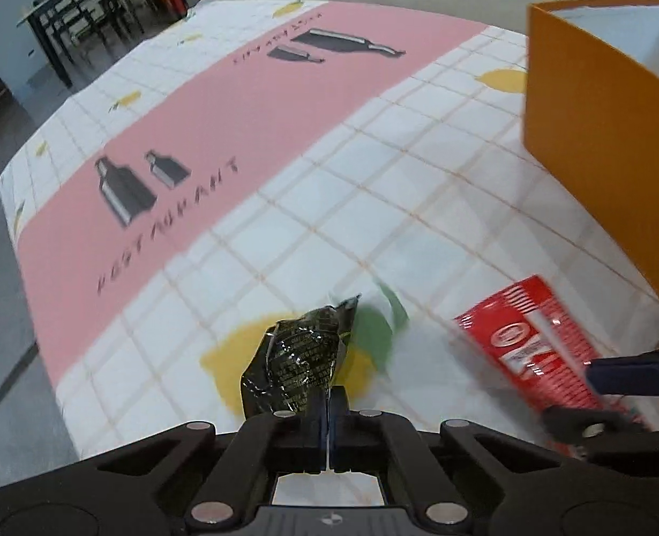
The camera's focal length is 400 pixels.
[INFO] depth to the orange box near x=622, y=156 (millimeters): 172
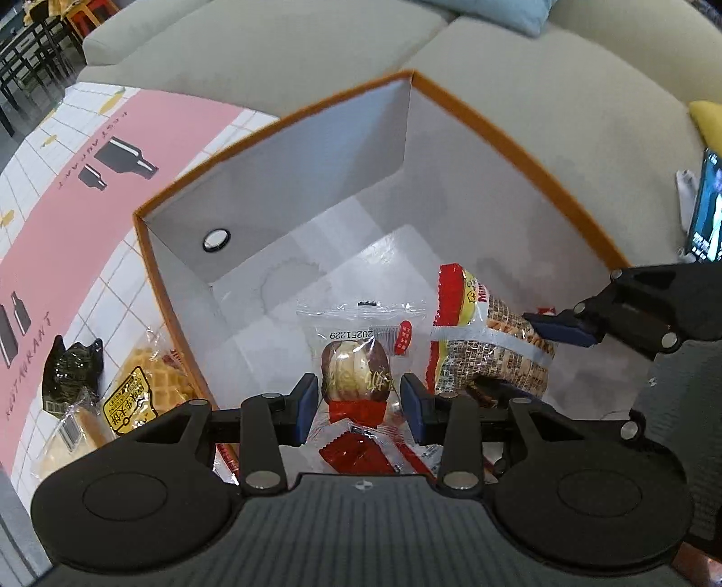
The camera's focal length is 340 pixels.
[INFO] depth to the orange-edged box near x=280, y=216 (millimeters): 251
